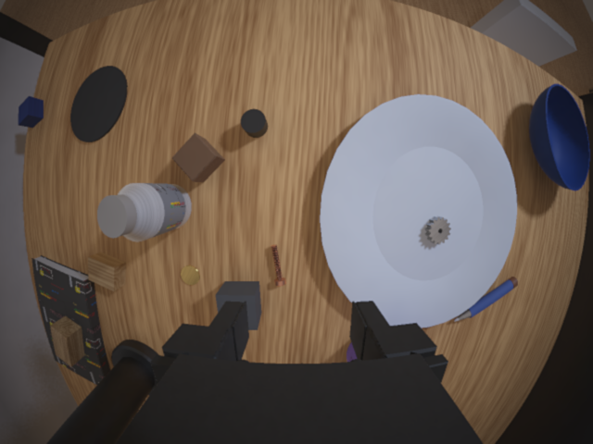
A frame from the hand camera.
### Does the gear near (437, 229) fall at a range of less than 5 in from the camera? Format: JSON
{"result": false}

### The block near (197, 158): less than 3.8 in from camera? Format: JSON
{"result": false}

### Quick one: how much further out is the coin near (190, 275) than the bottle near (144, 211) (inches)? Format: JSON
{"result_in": 3.4}

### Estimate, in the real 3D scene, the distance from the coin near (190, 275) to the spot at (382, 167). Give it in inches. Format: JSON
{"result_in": 9.0}

